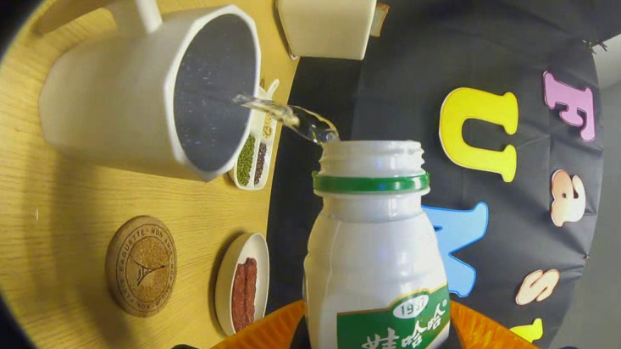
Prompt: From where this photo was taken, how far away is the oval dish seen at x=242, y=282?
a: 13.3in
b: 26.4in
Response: a

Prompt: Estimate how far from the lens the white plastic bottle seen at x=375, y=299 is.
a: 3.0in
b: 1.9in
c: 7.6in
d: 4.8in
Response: a

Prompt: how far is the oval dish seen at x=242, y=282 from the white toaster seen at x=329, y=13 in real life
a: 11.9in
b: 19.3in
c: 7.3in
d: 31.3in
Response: b

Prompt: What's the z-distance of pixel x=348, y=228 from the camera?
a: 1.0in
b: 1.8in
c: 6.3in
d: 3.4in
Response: d

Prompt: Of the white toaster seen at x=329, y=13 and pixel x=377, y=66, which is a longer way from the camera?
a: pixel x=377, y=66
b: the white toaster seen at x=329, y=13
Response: a

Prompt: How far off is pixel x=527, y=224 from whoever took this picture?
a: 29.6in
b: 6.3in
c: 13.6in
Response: a

